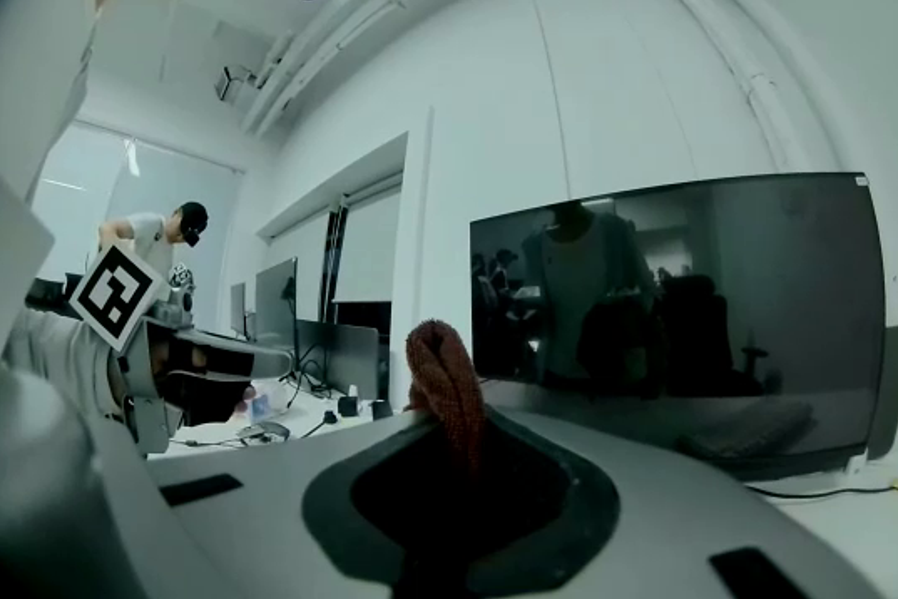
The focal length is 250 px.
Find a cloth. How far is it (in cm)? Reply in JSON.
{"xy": [442, 375], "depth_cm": 7.4}
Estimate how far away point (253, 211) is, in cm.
194.7
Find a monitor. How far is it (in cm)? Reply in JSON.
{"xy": [696, 308], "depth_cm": 23.6}
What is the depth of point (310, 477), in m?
0.04
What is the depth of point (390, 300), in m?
1.09
